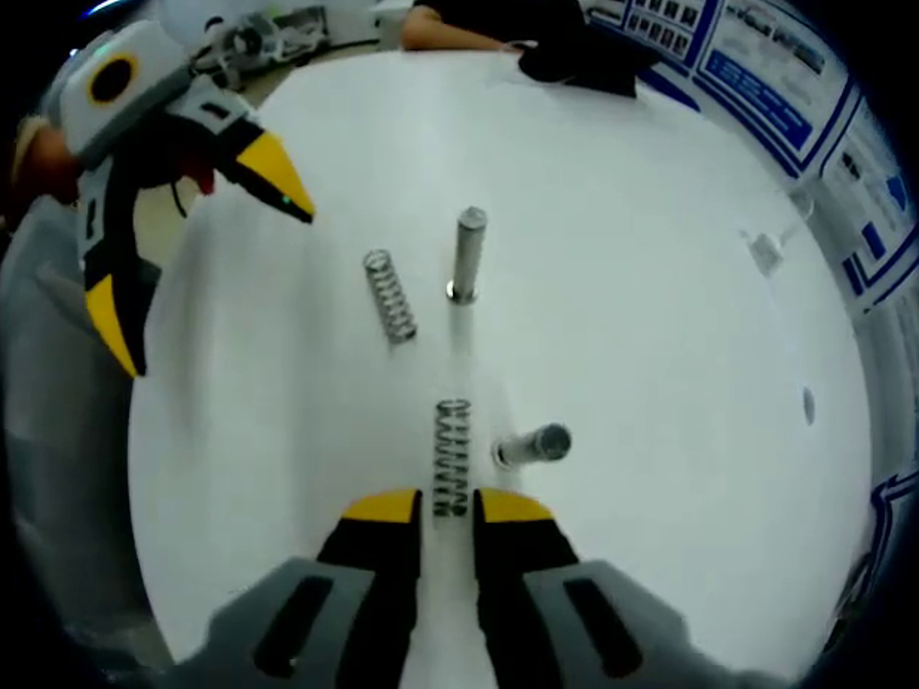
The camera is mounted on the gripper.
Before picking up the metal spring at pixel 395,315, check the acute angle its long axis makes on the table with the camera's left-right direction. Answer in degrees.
68 degrees
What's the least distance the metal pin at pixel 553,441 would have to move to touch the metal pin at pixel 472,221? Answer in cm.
7.2 centimeters
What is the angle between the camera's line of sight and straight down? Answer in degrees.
23 degrees
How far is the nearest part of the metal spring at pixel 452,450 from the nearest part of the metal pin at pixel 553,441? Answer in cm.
1.1 centimeters
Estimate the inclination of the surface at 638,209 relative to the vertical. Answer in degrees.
90 degrees
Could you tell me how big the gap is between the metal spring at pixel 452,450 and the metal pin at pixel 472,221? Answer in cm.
5.1 centimeters
